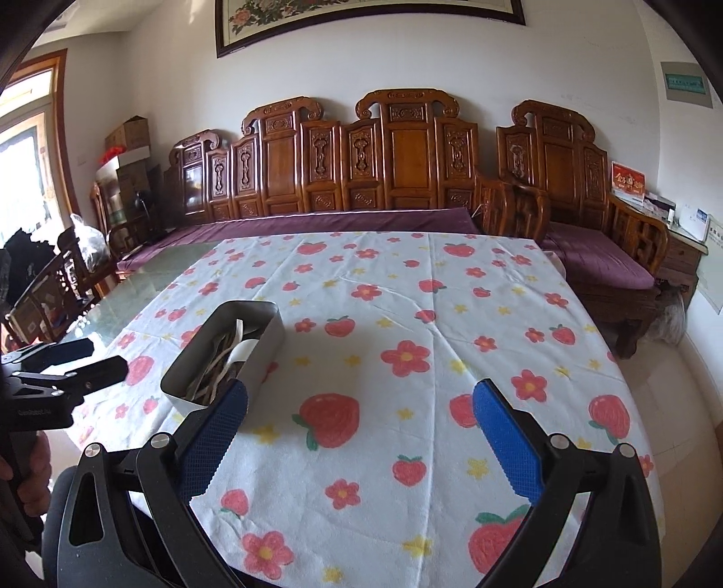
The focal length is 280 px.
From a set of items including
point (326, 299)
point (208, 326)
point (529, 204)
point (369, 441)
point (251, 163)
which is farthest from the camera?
point (251, 163)

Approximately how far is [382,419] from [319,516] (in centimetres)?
13.6

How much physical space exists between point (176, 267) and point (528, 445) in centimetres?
96.2

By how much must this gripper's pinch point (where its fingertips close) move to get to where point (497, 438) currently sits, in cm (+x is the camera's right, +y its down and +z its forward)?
(5.2, 1.5, -4.1)

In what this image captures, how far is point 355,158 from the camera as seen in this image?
1.288 metres

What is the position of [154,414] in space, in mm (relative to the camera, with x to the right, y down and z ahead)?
(-308, 164, 309)

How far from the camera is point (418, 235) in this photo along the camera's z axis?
742mm

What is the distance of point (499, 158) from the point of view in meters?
1.126

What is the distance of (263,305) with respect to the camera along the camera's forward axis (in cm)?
43.6

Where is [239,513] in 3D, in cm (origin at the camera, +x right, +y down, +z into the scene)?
(-12.6, 21.7, 20.9)

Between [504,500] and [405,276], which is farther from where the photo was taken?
[405,276]

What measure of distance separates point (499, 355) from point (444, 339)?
0.088 m

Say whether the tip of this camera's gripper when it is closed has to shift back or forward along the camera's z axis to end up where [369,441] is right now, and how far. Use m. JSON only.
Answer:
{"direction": "forward", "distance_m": 0.154}

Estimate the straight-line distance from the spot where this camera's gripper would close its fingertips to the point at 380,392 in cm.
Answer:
22.3

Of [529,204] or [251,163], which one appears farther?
[251,163]

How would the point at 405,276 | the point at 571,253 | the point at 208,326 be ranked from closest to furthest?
the point at 208,326 → the point at 405,276 → the point at 571,253

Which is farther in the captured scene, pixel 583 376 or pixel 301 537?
pixel 583 376

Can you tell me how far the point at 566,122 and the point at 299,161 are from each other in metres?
1.486

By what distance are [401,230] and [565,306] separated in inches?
29.34

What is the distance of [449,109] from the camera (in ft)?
3.508

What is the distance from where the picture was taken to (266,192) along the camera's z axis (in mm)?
1454

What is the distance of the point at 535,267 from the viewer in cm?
56.2

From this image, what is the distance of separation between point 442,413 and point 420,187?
47.96 inches

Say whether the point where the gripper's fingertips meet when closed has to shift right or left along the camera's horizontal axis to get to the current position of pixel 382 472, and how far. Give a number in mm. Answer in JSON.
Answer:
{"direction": "right", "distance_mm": 22}

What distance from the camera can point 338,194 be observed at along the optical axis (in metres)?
1.374

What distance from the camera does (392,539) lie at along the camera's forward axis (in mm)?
188

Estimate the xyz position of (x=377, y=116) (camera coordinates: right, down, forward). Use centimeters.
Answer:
(8.9, -96.1, 118.2)
